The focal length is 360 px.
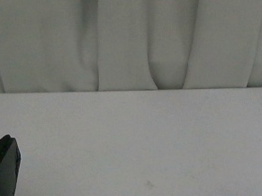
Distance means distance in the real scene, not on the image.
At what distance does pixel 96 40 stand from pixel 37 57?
0.09 meters

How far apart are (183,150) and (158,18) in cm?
17.0

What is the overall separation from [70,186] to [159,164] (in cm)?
10.7

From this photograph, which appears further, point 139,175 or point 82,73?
point 82,73

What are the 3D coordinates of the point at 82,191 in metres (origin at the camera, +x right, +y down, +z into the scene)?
(-0.053, 0.102, 0.403)

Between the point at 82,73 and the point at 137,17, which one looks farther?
the point at 82,73

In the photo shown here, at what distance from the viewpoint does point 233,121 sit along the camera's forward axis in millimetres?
496

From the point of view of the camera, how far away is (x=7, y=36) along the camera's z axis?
457mm

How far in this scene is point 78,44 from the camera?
47.9cm

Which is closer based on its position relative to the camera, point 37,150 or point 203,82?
point 37,150

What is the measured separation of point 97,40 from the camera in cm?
46.9

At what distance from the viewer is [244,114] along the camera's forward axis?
1.667 ft

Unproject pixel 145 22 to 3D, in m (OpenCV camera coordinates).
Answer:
(0.018, -0.097, 0.455)

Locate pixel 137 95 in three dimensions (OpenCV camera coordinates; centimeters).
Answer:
(0.9, -0.4, 53.9)

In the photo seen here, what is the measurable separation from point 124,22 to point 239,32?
150 mm

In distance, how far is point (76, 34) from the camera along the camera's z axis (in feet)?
1.53

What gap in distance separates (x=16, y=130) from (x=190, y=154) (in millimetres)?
228

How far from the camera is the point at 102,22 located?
0.45 m

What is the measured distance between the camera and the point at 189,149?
1.496ft

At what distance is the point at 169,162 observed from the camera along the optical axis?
1.443ft

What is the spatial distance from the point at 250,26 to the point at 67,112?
10.68 inches
